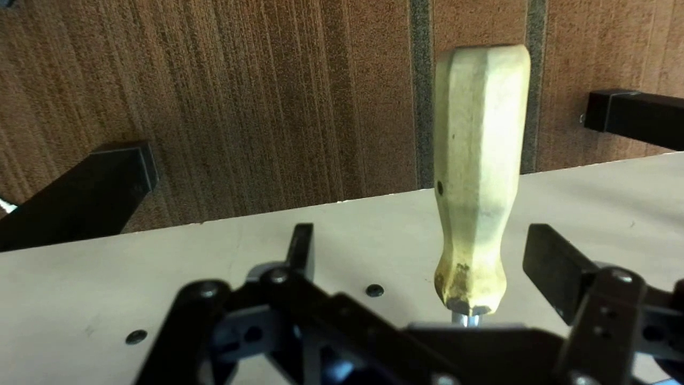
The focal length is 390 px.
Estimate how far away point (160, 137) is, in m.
0.920
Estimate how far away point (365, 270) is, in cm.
29.9
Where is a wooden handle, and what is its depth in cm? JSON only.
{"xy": [481, 72], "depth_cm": 14.1}
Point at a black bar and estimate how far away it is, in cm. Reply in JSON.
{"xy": [82, 209], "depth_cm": 60.9}
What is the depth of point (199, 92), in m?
0.904
